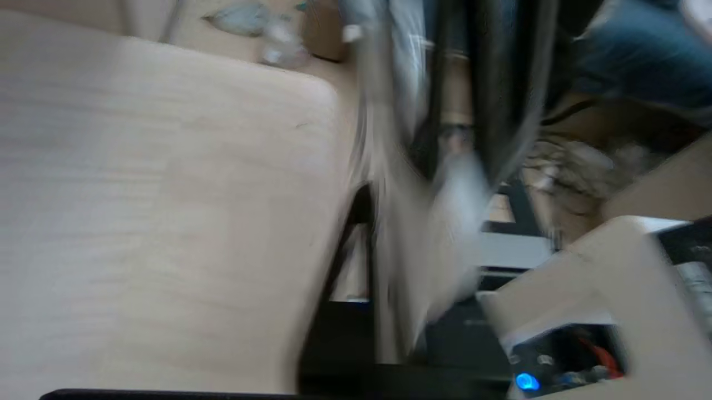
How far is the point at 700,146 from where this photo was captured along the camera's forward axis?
124.4 centimetres

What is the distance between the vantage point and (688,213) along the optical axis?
1236 mm

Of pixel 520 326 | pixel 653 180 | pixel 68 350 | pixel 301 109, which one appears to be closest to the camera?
pixel 68 350

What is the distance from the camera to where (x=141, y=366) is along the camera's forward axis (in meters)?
0.179

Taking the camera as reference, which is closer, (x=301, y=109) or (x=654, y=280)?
(x=654, y=280)

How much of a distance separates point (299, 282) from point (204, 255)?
0.060 metres

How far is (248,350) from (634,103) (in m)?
2.144

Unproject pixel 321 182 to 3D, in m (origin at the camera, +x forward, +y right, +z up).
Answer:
(0.277, -0.025, 0.018)

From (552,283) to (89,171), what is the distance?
366mm

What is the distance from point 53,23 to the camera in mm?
287

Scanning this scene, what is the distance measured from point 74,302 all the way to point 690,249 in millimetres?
354

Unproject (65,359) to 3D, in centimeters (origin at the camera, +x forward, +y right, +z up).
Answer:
(17.2, -13.8, -7.3)

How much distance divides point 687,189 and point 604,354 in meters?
1.257

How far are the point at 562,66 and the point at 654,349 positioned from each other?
0.313 m

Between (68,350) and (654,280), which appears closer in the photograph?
(68,350)

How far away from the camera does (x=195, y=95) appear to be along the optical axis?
288 mm

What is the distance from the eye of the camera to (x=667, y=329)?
21.8cm

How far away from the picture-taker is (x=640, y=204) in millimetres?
1403

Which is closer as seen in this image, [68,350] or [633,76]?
[68,350]

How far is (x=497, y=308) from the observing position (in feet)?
1.280

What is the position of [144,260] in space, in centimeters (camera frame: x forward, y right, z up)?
(20.8, -12.1, -3.2)

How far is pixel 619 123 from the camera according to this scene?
180.5 cm

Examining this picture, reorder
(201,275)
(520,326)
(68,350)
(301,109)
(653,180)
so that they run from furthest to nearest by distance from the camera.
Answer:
(653,180) > (520,326) > (301,109) > (201,275) > (68,350)
